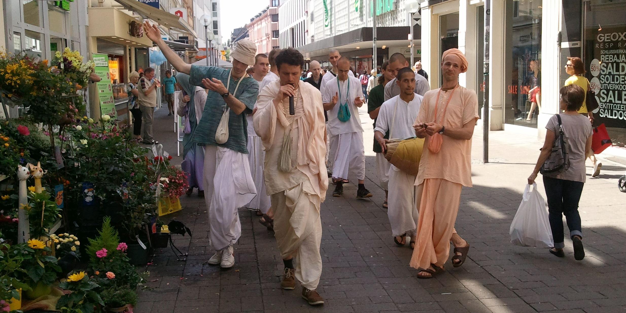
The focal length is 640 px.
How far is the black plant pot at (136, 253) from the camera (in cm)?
561.3
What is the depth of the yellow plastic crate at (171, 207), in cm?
784.0
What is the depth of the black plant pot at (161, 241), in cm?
588.7
